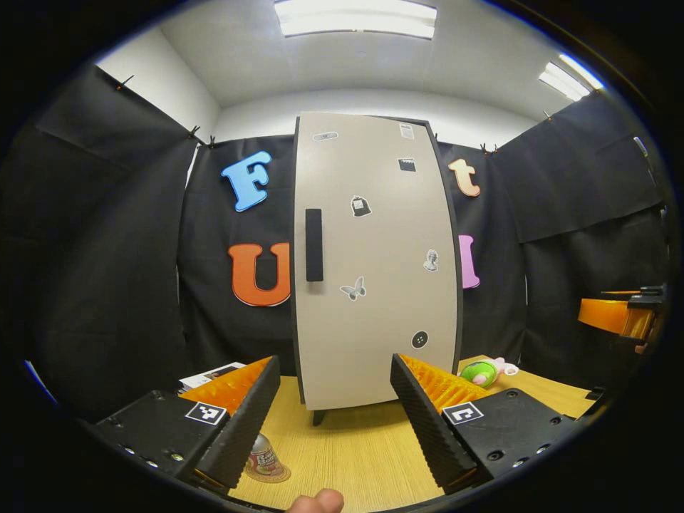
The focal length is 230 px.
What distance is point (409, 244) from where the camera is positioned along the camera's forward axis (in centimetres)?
44.4

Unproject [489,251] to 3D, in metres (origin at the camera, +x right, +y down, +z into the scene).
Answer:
(0.733, -0.032, 0.969)

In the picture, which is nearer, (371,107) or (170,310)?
(170,310)

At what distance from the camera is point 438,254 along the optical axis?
0.455 metres

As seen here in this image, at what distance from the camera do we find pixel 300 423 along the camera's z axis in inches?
18.01

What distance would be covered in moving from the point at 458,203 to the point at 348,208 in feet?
2.835

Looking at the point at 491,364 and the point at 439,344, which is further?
the point at 491,364

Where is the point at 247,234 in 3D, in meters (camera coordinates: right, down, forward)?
(-0.409, -0.108, 0.926)

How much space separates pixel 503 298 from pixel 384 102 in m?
1.782

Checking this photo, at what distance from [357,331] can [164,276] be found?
0.844m

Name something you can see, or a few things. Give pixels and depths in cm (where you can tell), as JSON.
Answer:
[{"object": "desk", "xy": [350, 456]}, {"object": "cabinet door", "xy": [375, 271], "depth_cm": 42.2}, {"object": "coaster", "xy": [275, 474]}, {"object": "green toy", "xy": [479, 371], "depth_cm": 48.7}]

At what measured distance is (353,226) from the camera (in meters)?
0.426

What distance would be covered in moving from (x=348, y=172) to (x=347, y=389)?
496 mm

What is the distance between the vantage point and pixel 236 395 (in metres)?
0.082

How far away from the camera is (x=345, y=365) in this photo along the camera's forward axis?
38.2cm

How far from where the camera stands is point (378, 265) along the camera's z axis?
0.425 metres

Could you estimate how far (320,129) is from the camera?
0.452m

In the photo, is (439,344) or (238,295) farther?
(238,295)
